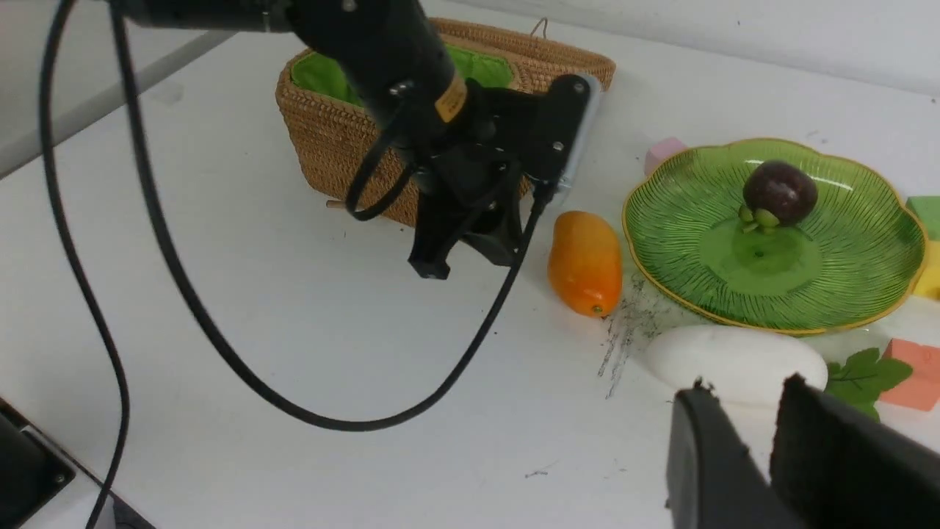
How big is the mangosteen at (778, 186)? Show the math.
True span ~ 5.9 cm
Opposite edges: (777, 226), (779, 161)
Span in pixels = sqrt((779 - 777)**2 + (226 - 161)**2) = 65 px
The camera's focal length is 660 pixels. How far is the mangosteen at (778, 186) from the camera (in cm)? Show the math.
Depth = focal length * true span / span in pixels = 660 * 5.9 / 65 = 59.9 cm
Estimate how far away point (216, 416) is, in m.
0.571
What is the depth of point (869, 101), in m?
0.765
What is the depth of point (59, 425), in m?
0.587
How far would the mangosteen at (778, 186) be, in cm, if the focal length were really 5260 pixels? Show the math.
Depth = focal length * true span / span in pixels = 5260 * 5.9 / 65 = 477.4 cm
